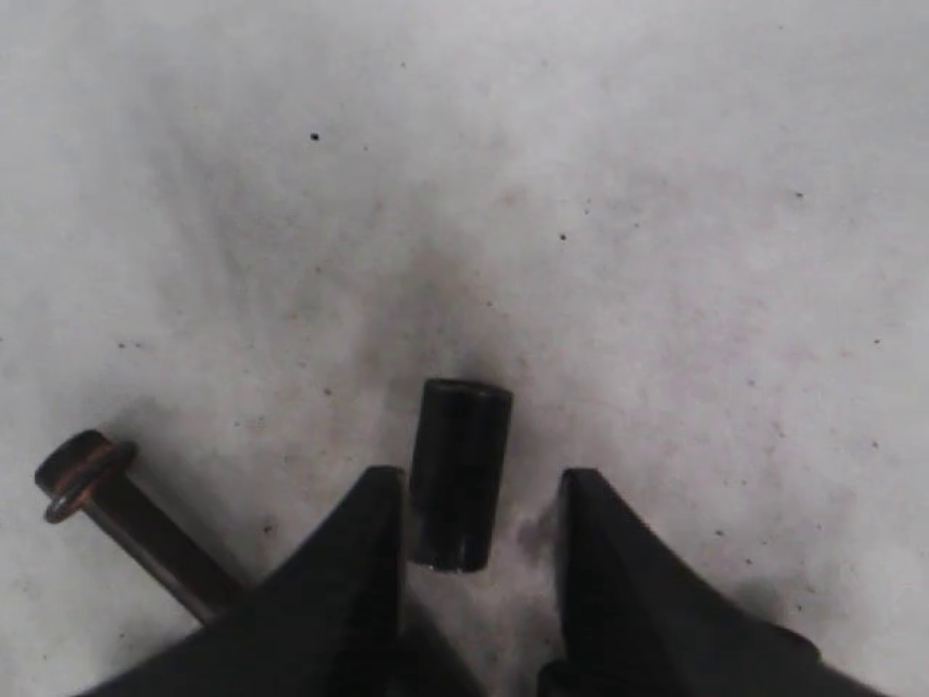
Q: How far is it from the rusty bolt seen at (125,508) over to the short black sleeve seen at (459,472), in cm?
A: I get 7 centimetres.
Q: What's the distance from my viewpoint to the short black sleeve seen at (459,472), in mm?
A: The camera is 131 millimetres from the short black sleeve seen at (459,472).
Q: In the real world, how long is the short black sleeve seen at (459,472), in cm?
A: My estimate is 4 centimetres.
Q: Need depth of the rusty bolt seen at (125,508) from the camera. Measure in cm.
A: Roughly 14 centimetres.
